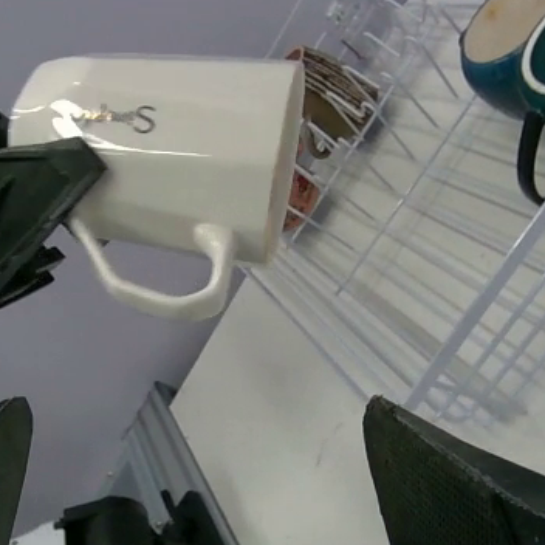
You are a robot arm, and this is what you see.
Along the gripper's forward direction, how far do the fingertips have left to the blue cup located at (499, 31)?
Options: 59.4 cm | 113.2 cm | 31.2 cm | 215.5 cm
31.2 cm
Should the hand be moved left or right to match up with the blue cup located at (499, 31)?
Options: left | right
right
